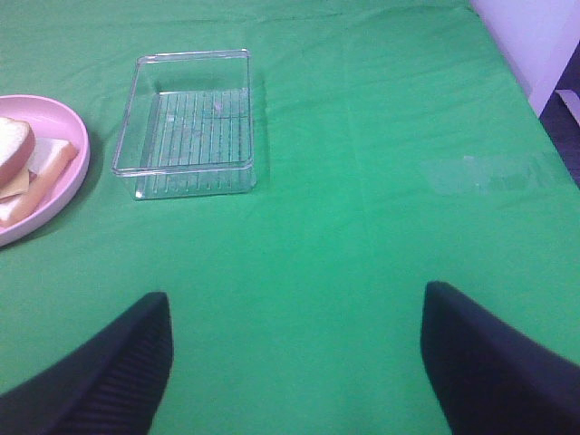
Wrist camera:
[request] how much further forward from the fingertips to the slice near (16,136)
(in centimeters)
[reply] 34.7
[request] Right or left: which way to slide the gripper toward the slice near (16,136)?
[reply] left
